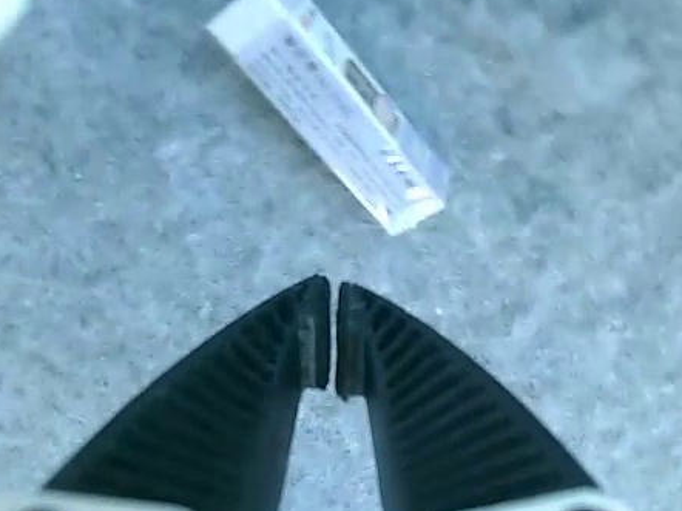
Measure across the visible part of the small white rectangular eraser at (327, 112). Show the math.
Physical span ≈ 2.0 cm
Opposite edges: (301, 136), (370, 75)
Span in the image = √((370 - 301)² + (136 - 75)²) = 92 px
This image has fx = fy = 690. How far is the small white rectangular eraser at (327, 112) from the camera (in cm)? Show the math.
Depth = focal length · physical span / span in the image = 690 · 2.0 / 92 = 15.0 cm
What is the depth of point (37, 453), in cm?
21.5
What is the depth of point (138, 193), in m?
0.172
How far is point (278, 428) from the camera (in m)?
0.100
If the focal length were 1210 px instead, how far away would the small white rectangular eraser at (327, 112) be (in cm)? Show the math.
Depth = focal length · physical span / span in the image = 1210 · 2.0 / 92 = 26.3 cm
